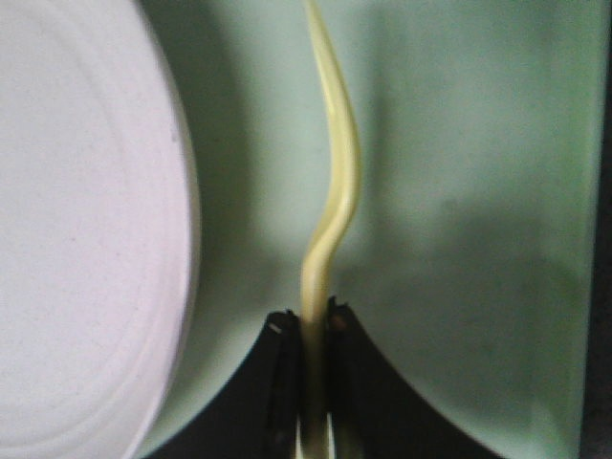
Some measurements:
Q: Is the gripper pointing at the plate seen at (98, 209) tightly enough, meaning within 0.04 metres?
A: No.
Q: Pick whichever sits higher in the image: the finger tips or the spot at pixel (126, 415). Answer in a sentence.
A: In the image, the finger tips appear higher than the spot at pixel (126, 415).
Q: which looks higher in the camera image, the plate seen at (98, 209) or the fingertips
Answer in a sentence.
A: The plate seen at (98, 209) is higher in the camera image.
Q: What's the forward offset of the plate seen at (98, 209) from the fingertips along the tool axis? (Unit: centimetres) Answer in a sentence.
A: The forward distance from the fingertips along the gripper's axis to the plate seen at (98, 209) is 4.9 centimetres.
